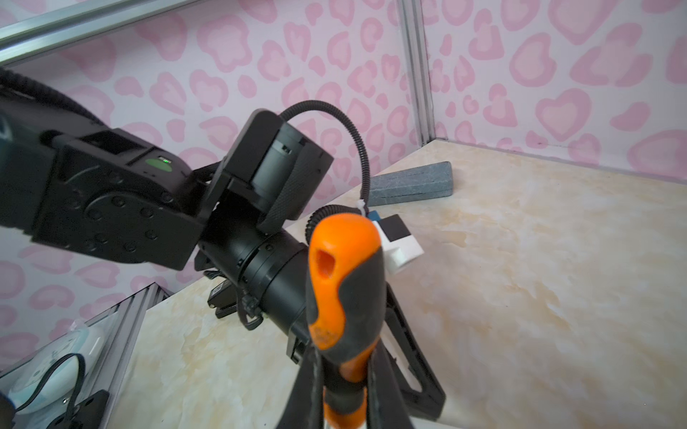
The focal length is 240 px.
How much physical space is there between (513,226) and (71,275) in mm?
744

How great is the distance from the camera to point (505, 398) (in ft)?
0.616

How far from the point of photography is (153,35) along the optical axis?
384 mm

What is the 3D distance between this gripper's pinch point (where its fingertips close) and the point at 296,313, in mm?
76

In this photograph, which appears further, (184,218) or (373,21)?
(373,21)

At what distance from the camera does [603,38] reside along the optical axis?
0.309 m

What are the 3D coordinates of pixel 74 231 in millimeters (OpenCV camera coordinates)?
(-146, 8, 131)

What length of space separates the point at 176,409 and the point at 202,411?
0.127 feet

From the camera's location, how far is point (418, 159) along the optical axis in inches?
21.34

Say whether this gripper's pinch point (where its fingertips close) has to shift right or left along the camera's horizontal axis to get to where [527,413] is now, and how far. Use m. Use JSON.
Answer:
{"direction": "right", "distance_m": 0.139}

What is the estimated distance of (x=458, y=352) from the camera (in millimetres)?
224

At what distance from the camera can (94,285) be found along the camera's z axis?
1.531 ft

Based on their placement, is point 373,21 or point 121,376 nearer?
point 121,376

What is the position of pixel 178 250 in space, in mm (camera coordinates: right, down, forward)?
(-103, 21, 152)

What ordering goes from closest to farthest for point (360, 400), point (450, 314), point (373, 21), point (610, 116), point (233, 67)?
1. point (360, 400)
2. point (450, 314)
3. point (610, 116)
4. point (233, 67)
5. point (373, 21)

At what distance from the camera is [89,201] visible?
128 millimetres

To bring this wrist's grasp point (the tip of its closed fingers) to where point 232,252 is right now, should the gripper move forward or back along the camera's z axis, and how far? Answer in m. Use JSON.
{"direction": "forward", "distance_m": 0.082}

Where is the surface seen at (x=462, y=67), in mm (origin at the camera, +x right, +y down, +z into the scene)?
(249, -285, 494)

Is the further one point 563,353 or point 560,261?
point 560,261

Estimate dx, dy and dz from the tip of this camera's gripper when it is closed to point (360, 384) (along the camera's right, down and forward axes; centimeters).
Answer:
(0.7, -0.5, -2.6)

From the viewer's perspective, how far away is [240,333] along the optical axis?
1.076ft

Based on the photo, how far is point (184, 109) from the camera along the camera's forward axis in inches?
17.09

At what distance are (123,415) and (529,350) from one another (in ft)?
1.474

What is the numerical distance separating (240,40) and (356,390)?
0.534 metres

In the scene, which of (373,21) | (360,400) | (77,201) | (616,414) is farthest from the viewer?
(373,21)

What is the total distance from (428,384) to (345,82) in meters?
0.540

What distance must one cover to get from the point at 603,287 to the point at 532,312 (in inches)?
2.68
